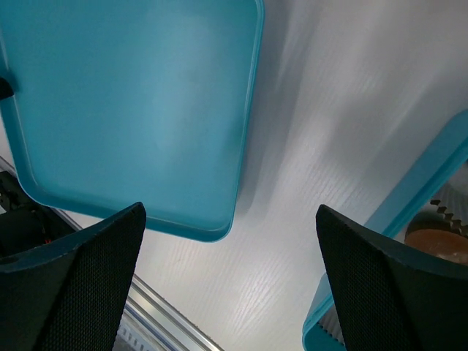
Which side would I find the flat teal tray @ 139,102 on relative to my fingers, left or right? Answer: left
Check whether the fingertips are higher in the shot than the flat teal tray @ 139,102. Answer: No
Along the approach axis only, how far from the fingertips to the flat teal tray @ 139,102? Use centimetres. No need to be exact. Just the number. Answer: 9
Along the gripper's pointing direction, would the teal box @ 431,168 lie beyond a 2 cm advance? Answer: No
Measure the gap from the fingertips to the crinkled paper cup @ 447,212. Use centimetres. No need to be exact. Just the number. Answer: 12
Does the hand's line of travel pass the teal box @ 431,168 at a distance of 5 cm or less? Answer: No
